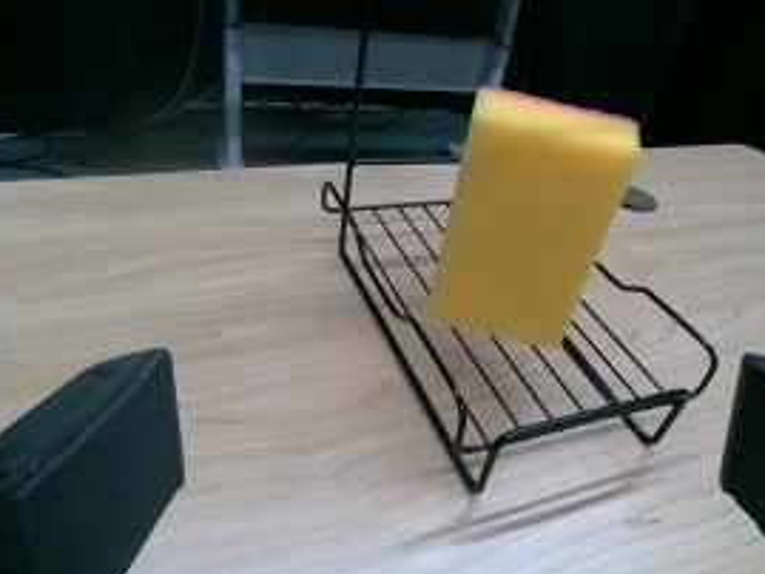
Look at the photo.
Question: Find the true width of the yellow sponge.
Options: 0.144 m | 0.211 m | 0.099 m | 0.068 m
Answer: 0.068 m

